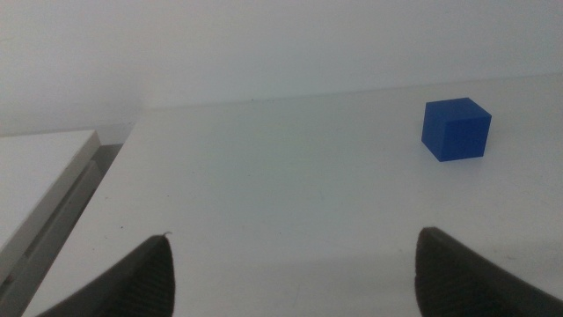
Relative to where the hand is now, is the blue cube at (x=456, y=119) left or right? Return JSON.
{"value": "right"}
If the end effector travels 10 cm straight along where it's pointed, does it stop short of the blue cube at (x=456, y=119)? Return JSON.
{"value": true}
